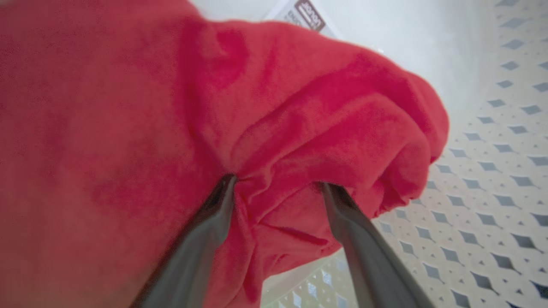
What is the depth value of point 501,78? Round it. 11 centimetres.
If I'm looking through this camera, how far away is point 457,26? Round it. 12 centimetres.
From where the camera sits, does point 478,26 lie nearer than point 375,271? No.
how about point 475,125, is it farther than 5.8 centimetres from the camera Yes.
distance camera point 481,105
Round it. 12 centimetres.
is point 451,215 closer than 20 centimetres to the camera Yes.
